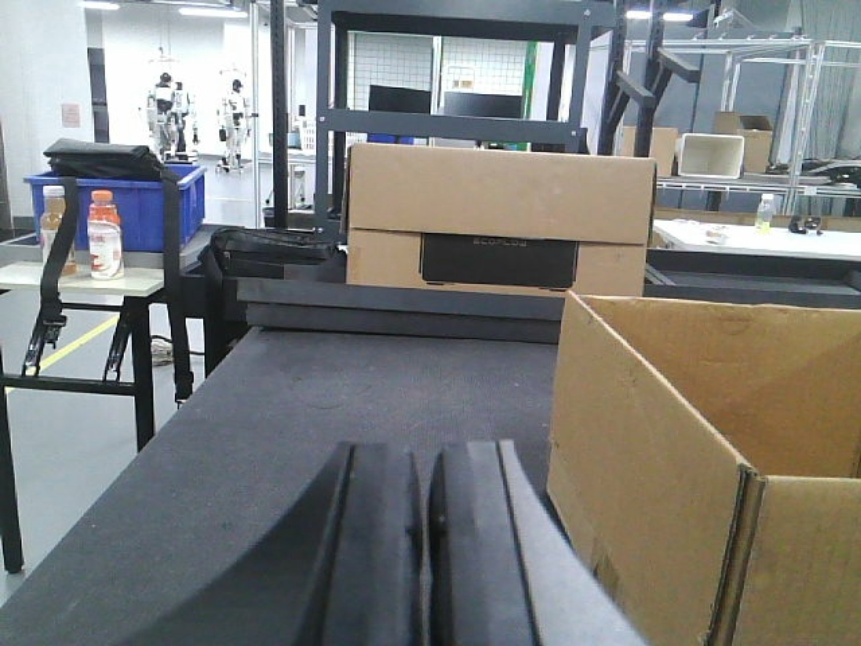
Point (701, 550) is 5.5 inches above the table.
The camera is 13.7 inches above the table.
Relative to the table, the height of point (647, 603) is 2.6 inches.
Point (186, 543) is 0.0 inches above the table.
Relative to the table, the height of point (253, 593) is 11.8 inches.
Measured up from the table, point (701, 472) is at 7.0 inches.
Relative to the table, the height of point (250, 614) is 11.8 inches.
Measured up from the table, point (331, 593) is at 11.8 inches.
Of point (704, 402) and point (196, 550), point (704, 402) is higher.
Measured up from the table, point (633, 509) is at 4.3 inches.
